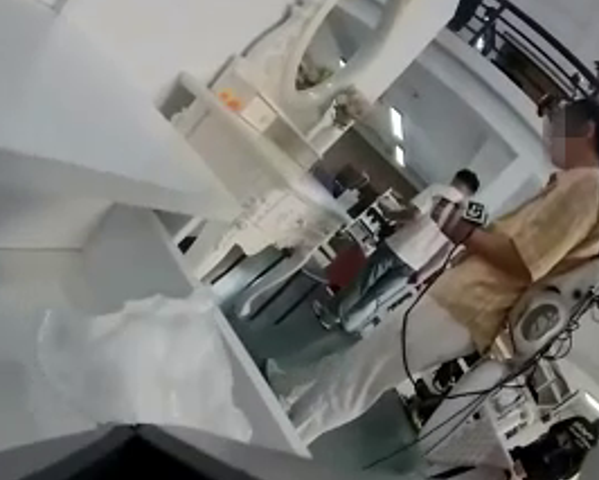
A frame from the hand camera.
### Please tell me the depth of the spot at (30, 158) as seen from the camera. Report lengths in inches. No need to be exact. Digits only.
4

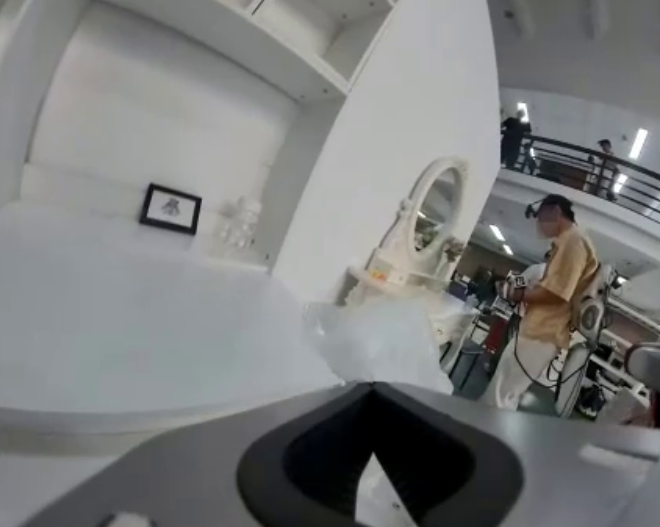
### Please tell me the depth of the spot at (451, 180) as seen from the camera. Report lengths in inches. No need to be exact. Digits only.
54

